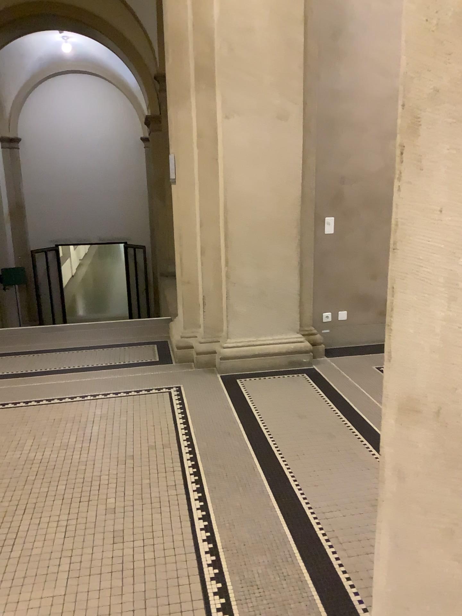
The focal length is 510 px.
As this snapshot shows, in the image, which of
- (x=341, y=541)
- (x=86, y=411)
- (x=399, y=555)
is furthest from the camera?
(x=86, y=411)

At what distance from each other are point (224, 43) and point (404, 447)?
3.57m

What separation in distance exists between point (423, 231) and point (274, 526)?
6.08 feet

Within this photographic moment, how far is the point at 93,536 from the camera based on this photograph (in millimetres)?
2338

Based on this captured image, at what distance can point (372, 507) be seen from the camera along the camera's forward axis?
96.6 inches

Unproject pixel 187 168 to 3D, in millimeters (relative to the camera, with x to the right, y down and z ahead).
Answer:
(-358, -1122, 4328)

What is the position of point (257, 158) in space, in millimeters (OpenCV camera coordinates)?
(216, -1121, 4031)

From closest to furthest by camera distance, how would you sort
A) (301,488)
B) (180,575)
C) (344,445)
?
(180,575)
(301,488)
(344,445)

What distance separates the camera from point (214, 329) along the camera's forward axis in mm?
4414

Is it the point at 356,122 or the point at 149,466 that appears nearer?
the point at 149,466

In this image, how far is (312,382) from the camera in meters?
4.07

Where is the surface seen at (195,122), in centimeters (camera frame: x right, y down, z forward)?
(-28, -144, 413)

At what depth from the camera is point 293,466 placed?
113 inches

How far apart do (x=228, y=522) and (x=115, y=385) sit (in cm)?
195

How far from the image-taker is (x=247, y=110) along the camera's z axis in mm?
3930

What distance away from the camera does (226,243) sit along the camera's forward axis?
13.7 feet

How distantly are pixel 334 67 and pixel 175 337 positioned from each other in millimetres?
2740

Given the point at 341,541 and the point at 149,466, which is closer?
the point at 341,541

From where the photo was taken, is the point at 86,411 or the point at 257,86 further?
the point at 257,86

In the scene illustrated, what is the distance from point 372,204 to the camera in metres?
4.72

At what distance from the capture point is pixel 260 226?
4.16 metres

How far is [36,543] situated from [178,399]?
1.63m

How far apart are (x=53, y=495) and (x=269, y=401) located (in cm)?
164
